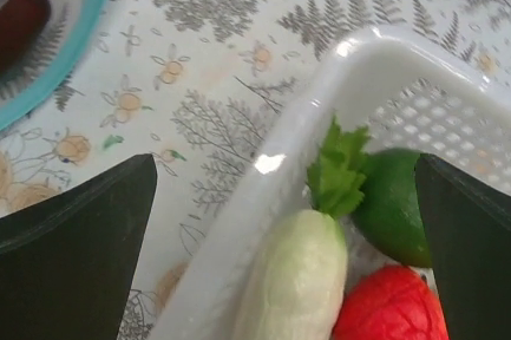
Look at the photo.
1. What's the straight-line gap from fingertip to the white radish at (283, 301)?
About 119 mm.
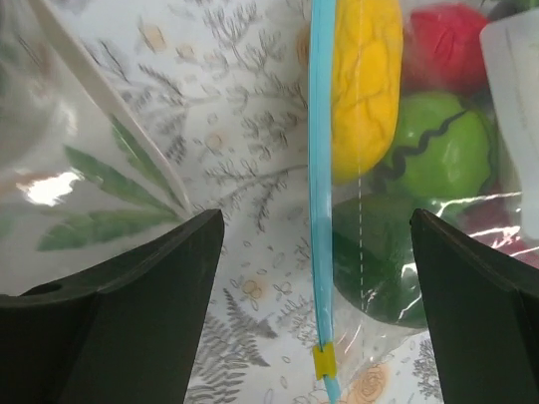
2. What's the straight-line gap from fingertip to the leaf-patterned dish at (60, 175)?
About 141 mm.
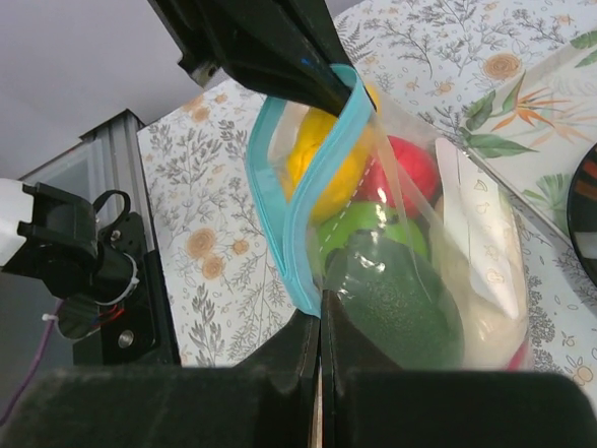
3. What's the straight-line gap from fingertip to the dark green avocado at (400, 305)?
About 43 mm.
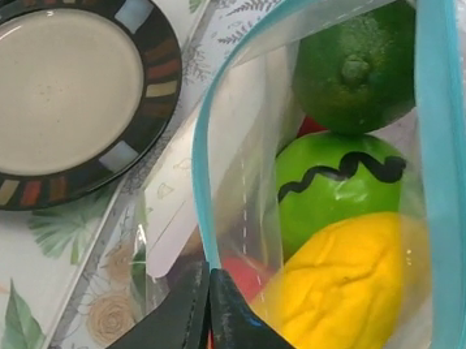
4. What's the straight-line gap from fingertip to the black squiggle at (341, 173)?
About 101 mm.
